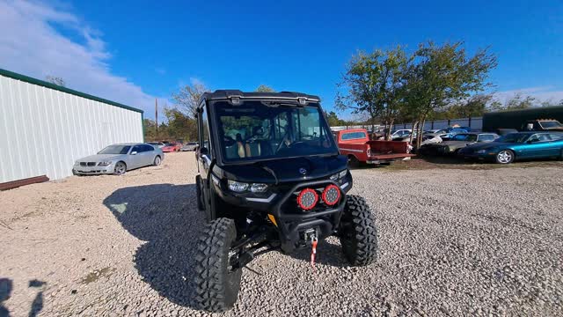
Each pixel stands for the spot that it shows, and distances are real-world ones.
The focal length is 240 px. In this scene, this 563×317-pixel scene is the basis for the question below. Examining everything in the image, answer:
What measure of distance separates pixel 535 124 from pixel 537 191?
18.1 m

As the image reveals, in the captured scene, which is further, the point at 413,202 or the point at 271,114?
the point at 413,202

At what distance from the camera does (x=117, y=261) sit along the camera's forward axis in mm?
3242

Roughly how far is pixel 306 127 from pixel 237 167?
1.12m

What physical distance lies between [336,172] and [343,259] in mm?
1388

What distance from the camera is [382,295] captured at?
2.40m

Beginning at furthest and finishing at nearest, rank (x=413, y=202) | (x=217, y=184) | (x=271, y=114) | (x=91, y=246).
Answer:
(x=413, y=202) → (x=91, y=246) → (x=271, y=114) → (x=217, y=184)

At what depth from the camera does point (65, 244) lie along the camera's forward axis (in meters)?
3.83

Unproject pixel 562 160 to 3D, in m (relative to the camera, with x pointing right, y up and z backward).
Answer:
(11.81, -0.09, -9.95)

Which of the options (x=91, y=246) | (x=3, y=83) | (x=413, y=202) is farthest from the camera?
(x=3, y=83)

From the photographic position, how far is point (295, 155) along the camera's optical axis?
2.64 m

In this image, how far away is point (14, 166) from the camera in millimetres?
8453

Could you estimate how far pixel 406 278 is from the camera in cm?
264

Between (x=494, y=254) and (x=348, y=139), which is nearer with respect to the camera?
(x=494, y=254)

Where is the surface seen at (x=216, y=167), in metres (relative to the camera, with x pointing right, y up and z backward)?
(-0.66, -0.09, -2.42)

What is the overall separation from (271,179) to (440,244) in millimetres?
2875

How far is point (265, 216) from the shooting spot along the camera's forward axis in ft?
7.70

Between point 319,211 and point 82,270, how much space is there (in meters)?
3.21

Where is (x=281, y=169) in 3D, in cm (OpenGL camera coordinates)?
(0, -10, -221)

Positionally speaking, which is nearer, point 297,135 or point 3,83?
point 297,135

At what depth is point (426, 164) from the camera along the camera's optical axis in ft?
36.4

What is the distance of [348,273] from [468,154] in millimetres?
11144

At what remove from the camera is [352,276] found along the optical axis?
2.72m
